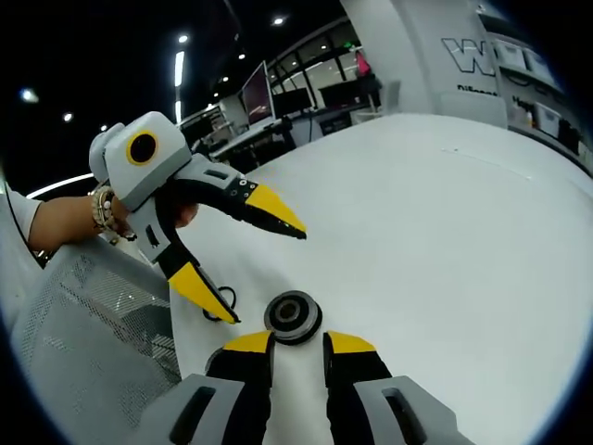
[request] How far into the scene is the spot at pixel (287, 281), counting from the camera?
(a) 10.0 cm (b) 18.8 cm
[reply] (b)
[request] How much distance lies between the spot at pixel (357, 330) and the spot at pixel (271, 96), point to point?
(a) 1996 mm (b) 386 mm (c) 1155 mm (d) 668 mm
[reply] (d)
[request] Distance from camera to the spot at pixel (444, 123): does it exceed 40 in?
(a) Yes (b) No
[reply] (b)
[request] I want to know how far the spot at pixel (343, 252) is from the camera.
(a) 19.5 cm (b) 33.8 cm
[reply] (a)
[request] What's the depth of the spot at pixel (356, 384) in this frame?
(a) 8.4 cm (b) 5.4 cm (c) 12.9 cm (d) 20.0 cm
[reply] (b)
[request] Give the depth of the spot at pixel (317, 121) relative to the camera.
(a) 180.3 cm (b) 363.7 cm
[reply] (a)
